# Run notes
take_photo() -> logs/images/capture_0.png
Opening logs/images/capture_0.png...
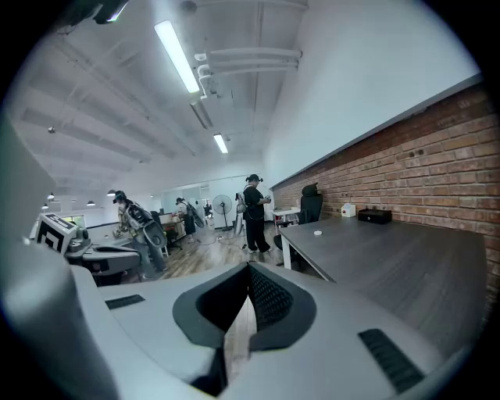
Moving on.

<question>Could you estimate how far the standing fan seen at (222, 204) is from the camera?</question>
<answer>Depth: 437 cm.</answer>
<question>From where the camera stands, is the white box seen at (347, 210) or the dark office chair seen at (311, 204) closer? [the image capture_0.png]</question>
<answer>The white box, I think.</answer>
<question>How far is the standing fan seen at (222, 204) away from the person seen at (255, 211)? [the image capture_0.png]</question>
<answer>Around 254 cm.</answer>
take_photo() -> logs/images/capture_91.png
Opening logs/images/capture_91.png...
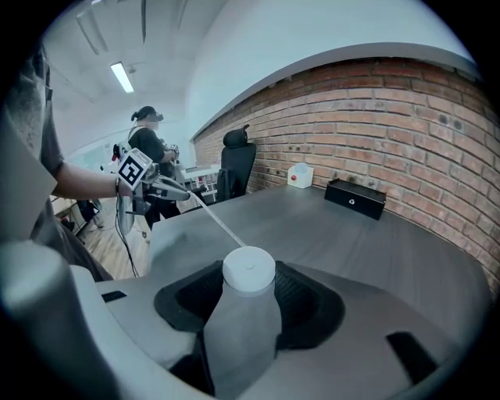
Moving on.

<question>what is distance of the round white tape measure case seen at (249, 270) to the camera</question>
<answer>Maybe 10 cm.</answer>
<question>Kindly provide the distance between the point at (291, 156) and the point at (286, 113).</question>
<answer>About 30 cm.</answer>
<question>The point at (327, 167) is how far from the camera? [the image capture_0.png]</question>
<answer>It's roughly 133 cm from the lens.</answer>
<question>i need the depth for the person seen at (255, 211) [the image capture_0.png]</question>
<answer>I'd say 210 cm.</answer>
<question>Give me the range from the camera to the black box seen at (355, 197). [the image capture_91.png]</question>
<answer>That's 37 cm.</answer>
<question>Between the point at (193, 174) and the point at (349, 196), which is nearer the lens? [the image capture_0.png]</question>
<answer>It's the point at (349, 196).</answer>
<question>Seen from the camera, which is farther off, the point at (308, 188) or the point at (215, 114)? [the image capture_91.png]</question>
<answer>Probably the point at (215, 114).</answer>
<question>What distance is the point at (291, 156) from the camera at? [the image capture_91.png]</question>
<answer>The camera is 74 cm from the point at (291, 156).</answer>
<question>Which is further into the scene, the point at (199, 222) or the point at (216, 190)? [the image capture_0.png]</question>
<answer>Probably the point at (216, 190).</answer>
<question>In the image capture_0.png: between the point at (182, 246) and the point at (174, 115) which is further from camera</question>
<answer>Looks like the point at (182, 246).</answer>
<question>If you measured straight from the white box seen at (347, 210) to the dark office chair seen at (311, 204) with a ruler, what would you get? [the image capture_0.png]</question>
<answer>Just about 54 cm.</answer>
